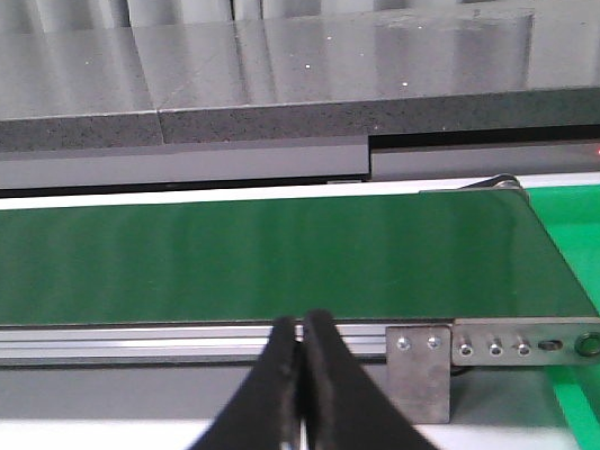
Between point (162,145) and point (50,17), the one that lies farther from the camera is point (50,17).
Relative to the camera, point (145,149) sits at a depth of 21 inches.
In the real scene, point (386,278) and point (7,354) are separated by 8 inches, point to point.
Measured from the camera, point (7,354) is 12 inches away.
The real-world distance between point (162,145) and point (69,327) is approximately 11 inches.
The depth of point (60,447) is 12 inches.
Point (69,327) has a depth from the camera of 12 inches.
